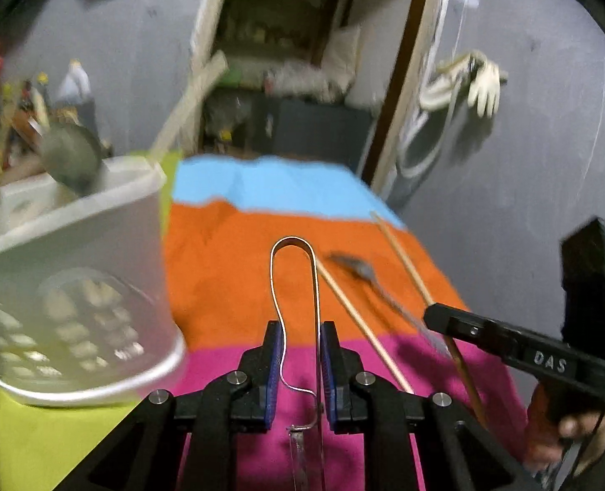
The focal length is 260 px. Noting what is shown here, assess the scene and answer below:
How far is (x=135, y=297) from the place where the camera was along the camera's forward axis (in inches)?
3.83

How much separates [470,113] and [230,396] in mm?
969

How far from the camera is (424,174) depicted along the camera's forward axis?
2.908 feet

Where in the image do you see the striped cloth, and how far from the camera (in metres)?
(230, 240), 0.267 metres

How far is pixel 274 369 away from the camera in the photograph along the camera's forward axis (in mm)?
84

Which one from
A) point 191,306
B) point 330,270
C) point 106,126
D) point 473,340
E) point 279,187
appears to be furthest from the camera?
point 106,126

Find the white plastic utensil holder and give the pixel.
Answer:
(76, 265)

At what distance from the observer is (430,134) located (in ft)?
2.627

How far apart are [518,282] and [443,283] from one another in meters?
0.500

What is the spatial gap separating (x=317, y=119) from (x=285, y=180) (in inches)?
31.99

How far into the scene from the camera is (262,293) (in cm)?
22.3

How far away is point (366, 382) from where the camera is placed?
73 mm

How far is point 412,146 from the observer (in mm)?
856

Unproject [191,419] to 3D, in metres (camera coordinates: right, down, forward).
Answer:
(-0.034, 0.052, 0.059)

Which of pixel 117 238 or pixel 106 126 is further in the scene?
pixel 106 126

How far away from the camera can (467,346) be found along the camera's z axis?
213 mm

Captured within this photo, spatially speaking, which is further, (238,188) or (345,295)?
(238,188)

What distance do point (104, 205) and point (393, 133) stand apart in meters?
0.969

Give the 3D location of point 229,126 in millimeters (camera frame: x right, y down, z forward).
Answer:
(-540, -900, 1726)
